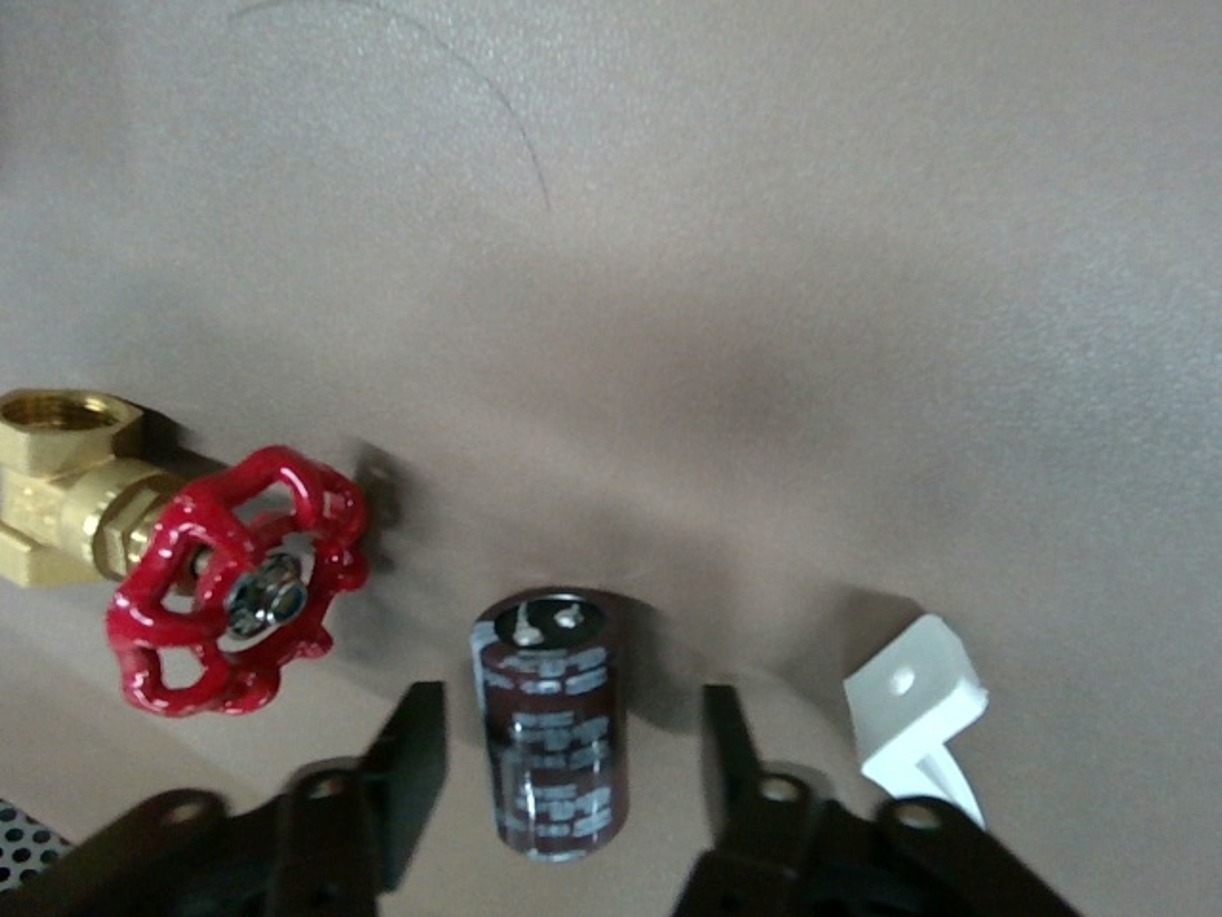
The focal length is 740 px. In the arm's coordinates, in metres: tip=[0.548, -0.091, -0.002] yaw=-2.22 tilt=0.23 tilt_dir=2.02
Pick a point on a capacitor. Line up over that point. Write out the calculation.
Capacitor: pixel (550, 744)
Going straight down, the gripper lands at: (570, 746)
Gap right in the image ~ 0.001 m
Gap up in the image ~ 0.018 m
Image right, in the arm's axes = (cos(yaw), sin(yaw)) = (cos(-2.22), sin(-2.22)) = (-0.605, -0.797)
Image up, in the arm's axes = (-sin(yaw), cos(yaw)) = (0.797, -0.605)
Move = gap right * image right + gap up * image up = 0.001 * (-0.605, -0.797) + 0.018 * (0.797, -0.605) = (0.014, -0.012) m
Goal = tip + move = (0.548, -0.091) + (0.014, -0.012) = (0.562, -0.103) m
Distance to move = sqrt(0.014**2 + (-0.012)**2) = 0.018 m
Lined up before moving (within 0.02 m)? 0.018 < 0.02, so yes
